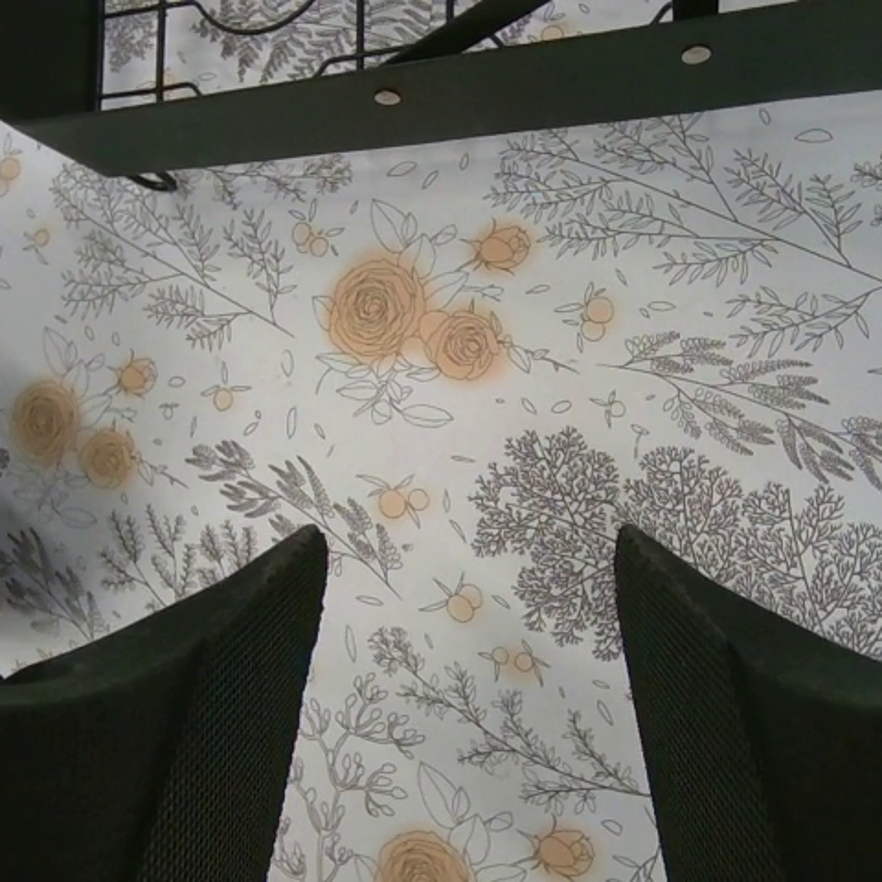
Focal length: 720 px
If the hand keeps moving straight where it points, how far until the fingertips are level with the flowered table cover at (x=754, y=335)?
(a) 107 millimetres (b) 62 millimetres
(a) 107 millimetres
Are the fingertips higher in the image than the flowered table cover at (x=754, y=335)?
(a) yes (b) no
(b) no
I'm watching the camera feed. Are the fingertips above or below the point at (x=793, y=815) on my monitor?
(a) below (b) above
(b) above
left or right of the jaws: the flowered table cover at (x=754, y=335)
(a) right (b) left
(a) right
